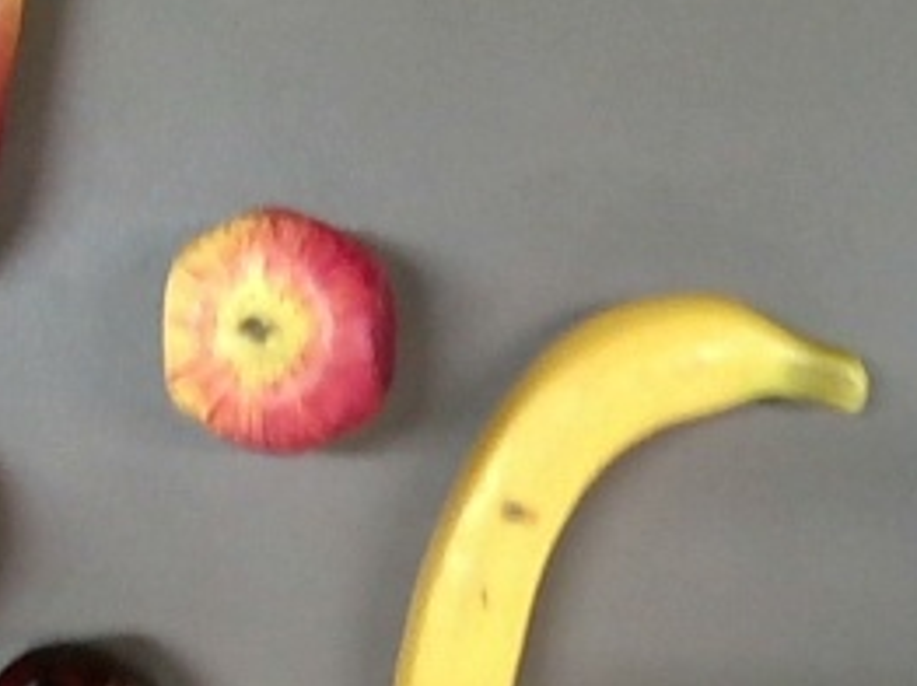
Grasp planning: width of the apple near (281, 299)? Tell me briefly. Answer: Around 6.2 cm across.
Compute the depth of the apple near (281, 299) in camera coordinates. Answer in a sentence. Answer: Its depth is about 36.8 cm.
